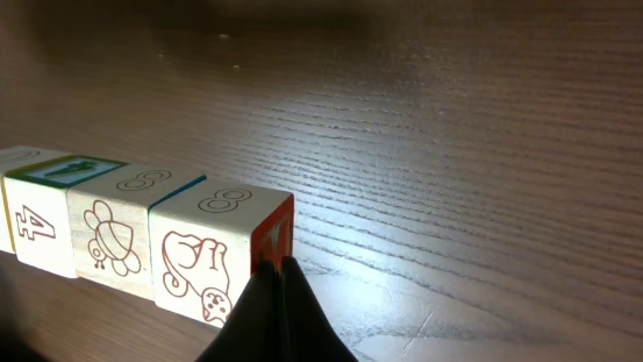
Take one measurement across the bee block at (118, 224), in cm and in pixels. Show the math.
Physical size: about 4.0 cm
Edges: (94, 279), (145, 164)
Size in the image = sqrt((145 - 94)^2 + (279 - 164)^2) = 126 px
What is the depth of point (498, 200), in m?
0.173
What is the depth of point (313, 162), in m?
0.202
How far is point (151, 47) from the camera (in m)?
0.220
